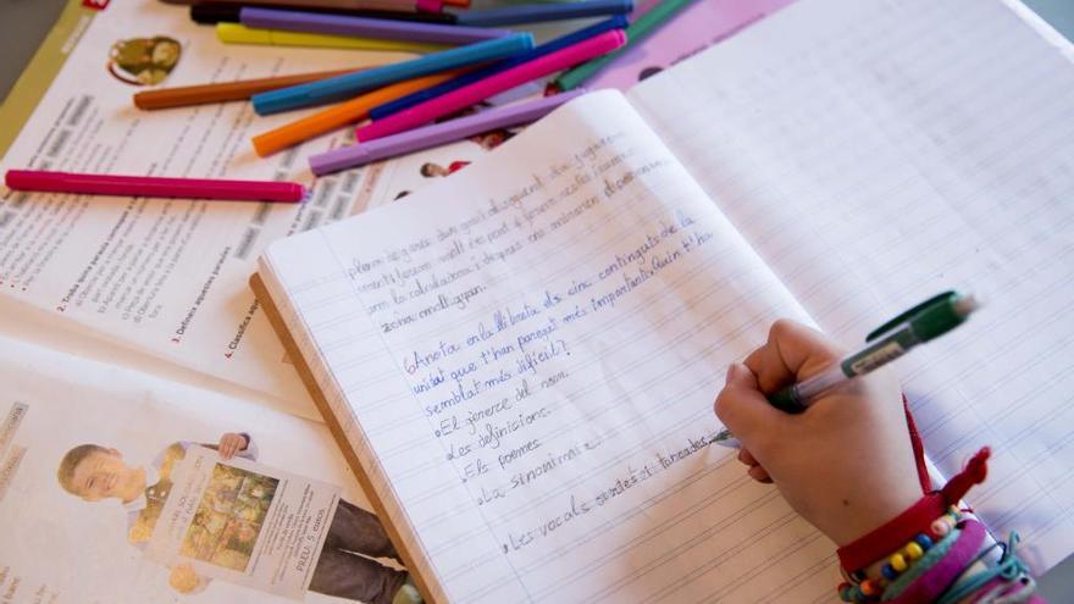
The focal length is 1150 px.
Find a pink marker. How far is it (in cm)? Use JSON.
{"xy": [492, 86], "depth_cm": 57.7}
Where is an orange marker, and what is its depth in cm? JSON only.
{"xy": [343, 114], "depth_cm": 57.8}
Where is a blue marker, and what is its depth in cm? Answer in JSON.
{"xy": [389, 75], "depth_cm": 58.3}
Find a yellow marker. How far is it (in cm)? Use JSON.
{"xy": [316, 39], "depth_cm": 59.9}
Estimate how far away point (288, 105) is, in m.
0.581
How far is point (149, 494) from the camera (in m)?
0.486
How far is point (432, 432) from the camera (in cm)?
48.2
